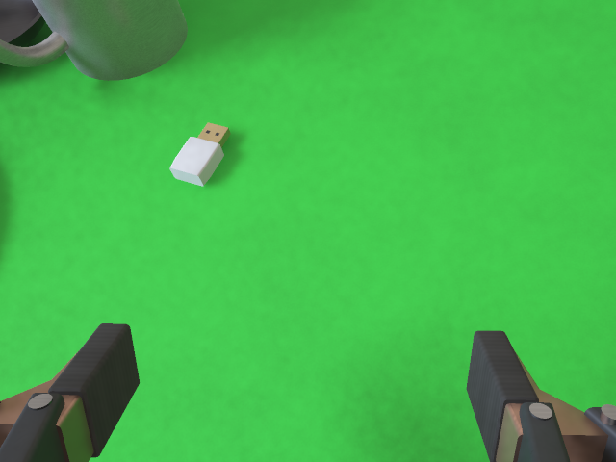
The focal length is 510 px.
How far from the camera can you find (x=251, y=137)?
0.838 ft

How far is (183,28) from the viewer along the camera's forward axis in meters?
0.30

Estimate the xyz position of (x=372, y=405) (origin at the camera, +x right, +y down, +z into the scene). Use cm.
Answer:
(2.3, 6.2, 17.9)

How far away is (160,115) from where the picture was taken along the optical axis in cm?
27.2

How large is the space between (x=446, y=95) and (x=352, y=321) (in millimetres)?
129

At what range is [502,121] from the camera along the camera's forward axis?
0.24 m

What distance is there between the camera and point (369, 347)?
191 millimetres

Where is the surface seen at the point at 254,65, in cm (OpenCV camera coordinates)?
(-2.9, -9.1, 28.3)

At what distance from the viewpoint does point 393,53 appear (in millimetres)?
275

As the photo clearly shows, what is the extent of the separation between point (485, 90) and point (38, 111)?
0.782 ft

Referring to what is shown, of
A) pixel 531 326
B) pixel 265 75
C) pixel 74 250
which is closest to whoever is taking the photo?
pixel 531 326

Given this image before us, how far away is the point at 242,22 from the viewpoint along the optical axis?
305 millimetres

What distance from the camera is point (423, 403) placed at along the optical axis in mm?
177

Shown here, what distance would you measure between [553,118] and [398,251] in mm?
104

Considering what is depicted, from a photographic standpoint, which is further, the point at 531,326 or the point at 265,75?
the point at 265,75

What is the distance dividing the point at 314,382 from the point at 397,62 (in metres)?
0.17

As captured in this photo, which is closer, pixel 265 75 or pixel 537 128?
pixel 537 128
